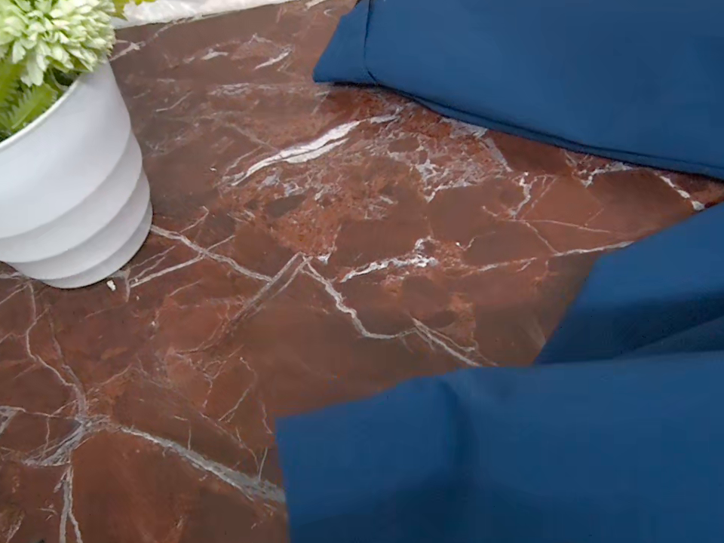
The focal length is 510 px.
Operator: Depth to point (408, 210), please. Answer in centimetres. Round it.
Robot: Roughly 32 cm.
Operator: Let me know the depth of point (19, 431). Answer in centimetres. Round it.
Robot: About 26 cm from the camera.
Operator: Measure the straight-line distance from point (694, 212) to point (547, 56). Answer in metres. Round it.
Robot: It's about 0.12 m.
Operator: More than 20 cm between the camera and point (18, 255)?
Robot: Yes.
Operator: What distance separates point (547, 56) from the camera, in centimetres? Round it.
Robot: That's 34 cm.
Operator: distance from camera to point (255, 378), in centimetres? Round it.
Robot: It's roughly 26 cm from the lens.
